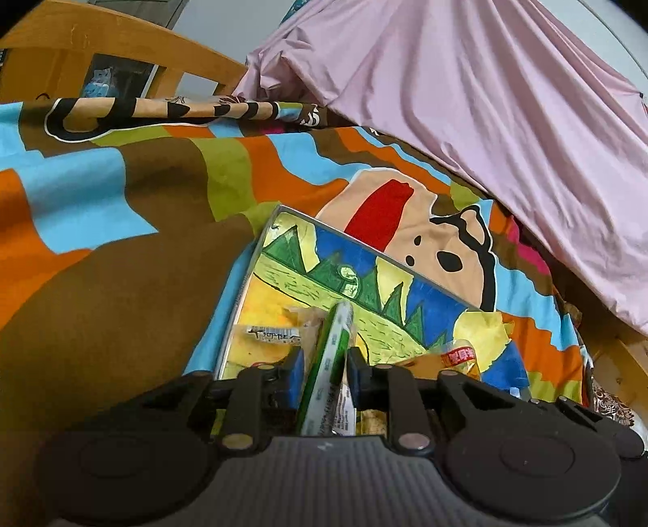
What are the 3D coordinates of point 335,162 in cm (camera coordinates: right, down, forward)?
(1.4, -16.4, 39.8)

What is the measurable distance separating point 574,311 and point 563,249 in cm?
16.1

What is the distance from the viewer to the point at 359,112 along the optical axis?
0.594 metres

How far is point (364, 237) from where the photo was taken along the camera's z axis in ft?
1.115

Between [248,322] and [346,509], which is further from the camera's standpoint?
[248,322]

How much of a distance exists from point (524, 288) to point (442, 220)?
0.189 m

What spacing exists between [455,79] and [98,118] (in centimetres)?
71.0

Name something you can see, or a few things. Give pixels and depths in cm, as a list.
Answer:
- green-and-white stick packet (330, 361): 14.5 cm
- pink sheet (486, 101): 52.6 cm
- patterned bedspread (142, 195): 15.1 cm

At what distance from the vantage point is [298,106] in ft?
1.571

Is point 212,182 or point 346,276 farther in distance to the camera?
point 346,276

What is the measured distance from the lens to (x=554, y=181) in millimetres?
485

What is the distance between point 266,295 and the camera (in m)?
0.233

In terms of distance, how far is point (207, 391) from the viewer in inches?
3.19

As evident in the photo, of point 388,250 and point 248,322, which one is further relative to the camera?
point 388,250

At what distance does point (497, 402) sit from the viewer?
0.071 m

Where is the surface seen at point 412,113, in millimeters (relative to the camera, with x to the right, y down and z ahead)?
(191, -365, 566)

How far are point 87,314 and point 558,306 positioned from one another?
71.1 centimetres

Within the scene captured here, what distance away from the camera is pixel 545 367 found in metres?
0.368
